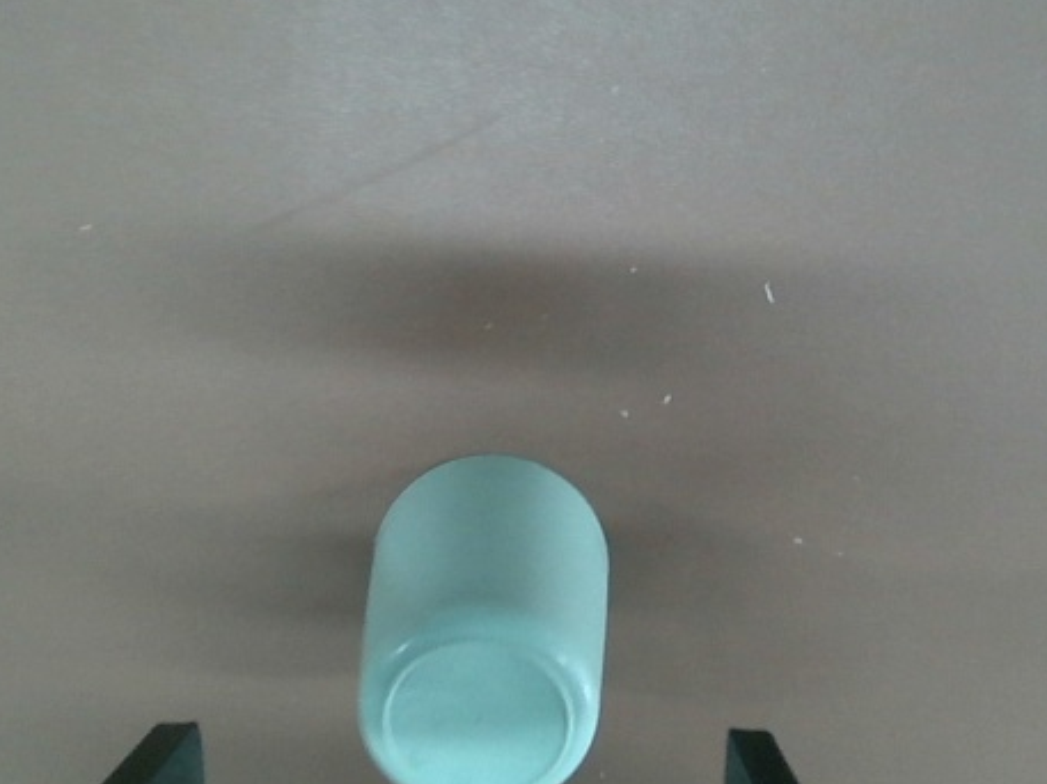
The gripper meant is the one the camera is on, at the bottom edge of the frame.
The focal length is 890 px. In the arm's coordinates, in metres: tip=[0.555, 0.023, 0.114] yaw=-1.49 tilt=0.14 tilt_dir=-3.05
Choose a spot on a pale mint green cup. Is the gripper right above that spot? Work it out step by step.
Pale mint green cup: at (489, 578)
Where the gripper would land: (481, 667)
Error right in the picture ≈ 0.001 m
Error up in the picture ≈ 0.013 m
Picture right, in the arm's axes = (cos(yaw), sin(yaw)) = (cos(-1.49), sin(-1.49)) = (0.081, -0.997)
Picture up, in the arm's axes = (-sin(yaw), cos(yaw)) = (0.997, 0.081)
Move = error right · picture right + error up · picture up = 0.001 · (0.081, -0.997) + 0.013 · (0.997, 0.081) = (0.013, 0.000) m
Goal = tip + move = (0.555, 0.023) + (0.013, 0.000) = (0.568, 0.023) m
Distance to move = √(0.013² + 0.000²) = 0.013 m
Lined up (within 0.02 m)? 0.013 < 0.02, so yes
